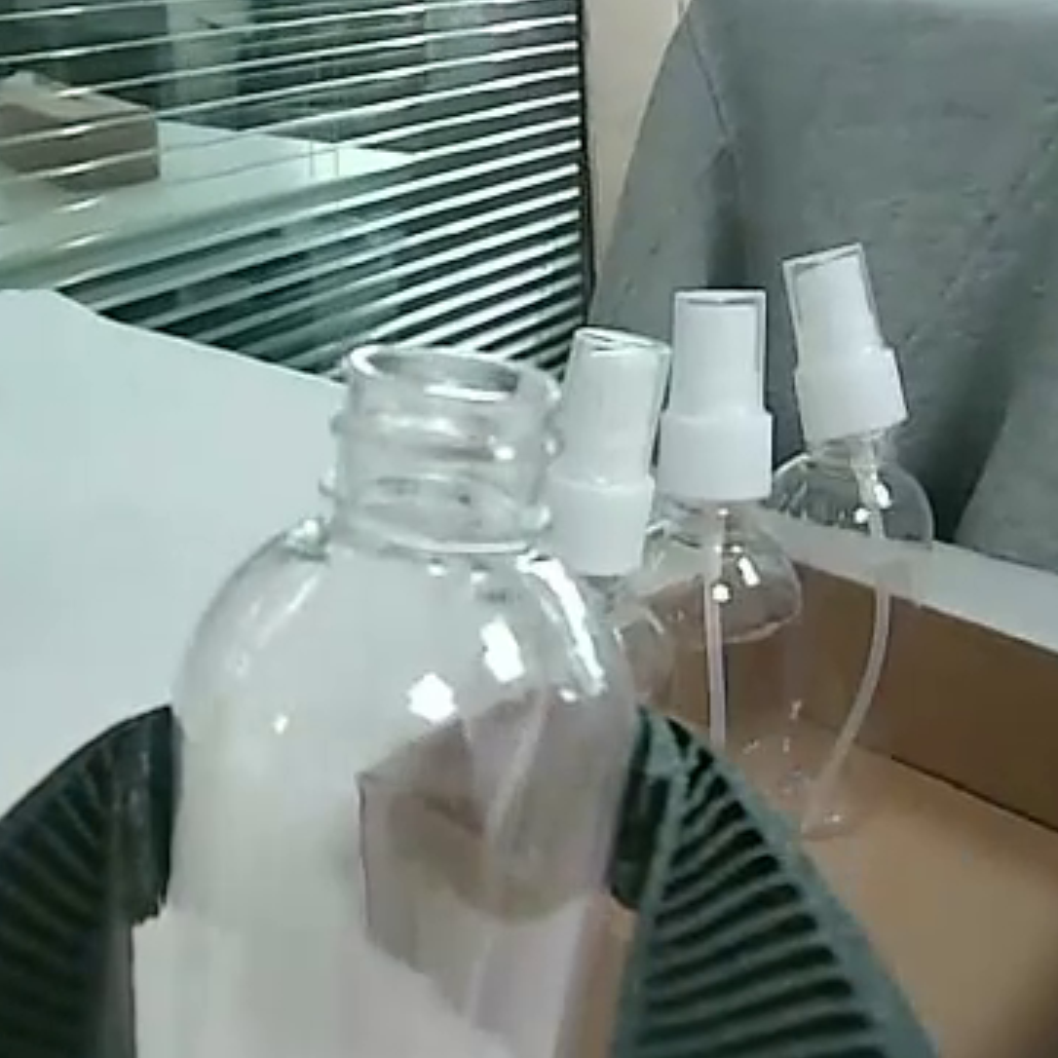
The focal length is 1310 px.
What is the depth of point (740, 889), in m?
0.103
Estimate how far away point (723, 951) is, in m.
0.096
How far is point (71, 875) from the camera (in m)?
0.101
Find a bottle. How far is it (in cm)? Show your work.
Position in the image: (407, 705)
Edges: (179, 793), (616, 821)
Size in the image = sqrt((616 - 179)^2 + (821 - 793)^2) = 438 px
Physical size ≈ 4.1 cm
Distance = focal length * physical size / size in the image = 1310 * 4.1 / 438 = 12.3 cm
